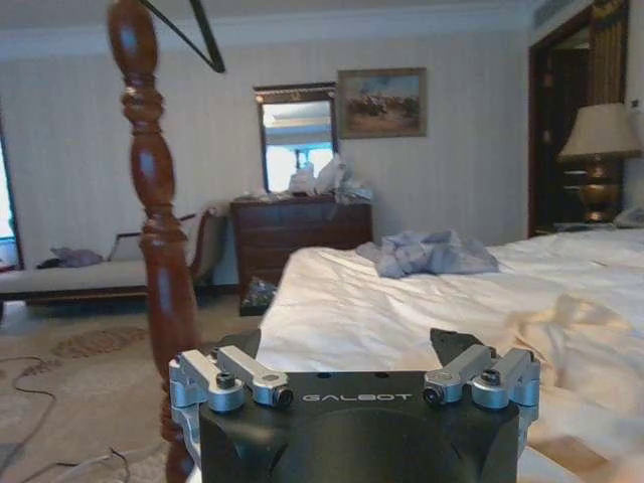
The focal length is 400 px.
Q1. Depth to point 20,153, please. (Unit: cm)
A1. 365.6

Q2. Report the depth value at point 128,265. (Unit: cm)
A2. 330.3

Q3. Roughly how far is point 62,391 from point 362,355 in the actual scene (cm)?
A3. 195.3

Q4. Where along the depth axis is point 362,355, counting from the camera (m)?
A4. 0.667

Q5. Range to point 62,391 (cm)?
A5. 195.5

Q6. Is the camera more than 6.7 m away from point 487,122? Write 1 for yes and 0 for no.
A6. 0

